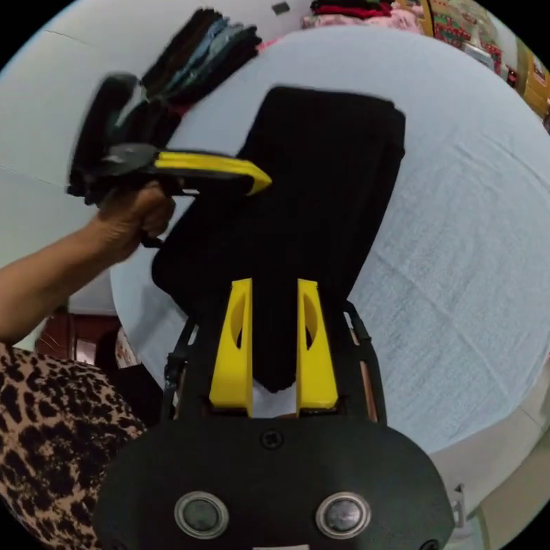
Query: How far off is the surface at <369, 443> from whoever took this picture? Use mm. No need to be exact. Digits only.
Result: 38
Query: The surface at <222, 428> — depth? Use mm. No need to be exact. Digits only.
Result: 44
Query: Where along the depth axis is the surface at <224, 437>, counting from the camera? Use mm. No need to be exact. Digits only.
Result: 41
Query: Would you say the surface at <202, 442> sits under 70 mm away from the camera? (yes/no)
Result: Yes.
